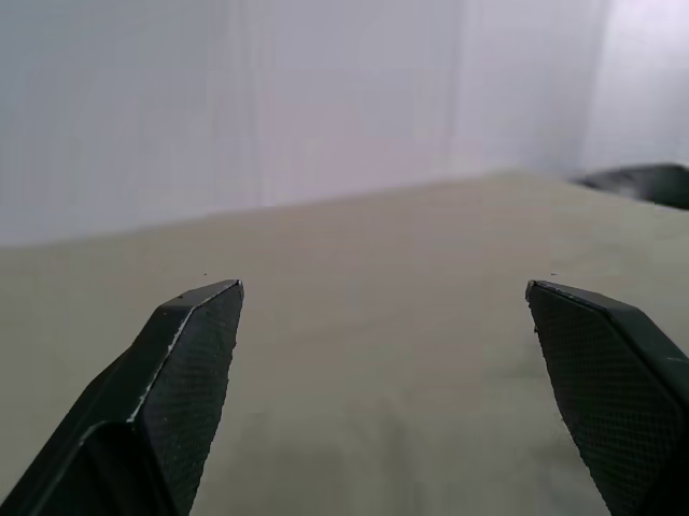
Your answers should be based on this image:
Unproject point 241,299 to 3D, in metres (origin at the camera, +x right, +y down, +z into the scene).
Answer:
(-0.026, 0.010, 0.107)

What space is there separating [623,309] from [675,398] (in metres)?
0.021

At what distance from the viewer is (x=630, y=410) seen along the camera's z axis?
0.218 feet

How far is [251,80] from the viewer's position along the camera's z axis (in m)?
0.625

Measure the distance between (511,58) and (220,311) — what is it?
933 millimetres

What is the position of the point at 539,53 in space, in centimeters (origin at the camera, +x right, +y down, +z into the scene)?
(40.4, -43.3, 85.9)

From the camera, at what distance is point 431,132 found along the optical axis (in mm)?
816

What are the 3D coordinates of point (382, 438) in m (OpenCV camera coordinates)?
(0.024, 0.109, 0.259)

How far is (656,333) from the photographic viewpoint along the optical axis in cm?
6.9

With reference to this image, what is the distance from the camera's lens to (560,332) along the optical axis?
89mm

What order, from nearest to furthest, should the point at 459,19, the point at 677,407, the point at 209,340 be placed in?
the point at 677,407
the point at 209,340
the point at 459,19

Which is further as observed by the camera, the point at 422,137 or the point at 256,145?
the point at 422,137

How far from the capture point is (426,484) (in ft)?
0.745

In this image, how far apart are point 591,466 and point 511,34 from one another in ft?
3.056

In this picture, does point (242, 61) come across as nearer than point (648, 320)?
No

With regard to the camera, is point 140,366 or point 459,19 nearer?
point 140,366

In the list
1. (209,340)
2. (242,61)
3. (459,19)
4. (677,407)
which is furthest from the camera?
(459,19)

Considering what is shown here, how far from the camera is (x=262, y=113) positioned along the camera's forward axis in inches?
25.50

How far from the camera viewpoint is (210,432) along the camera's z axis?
80 millimetres

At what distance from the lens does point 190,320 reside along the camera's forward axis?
0.072 m

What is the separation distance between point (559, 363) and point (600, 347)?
17mm

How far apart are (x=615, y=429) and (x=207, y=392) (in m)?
0.072

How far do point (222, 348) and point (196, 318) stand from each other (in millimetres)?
16
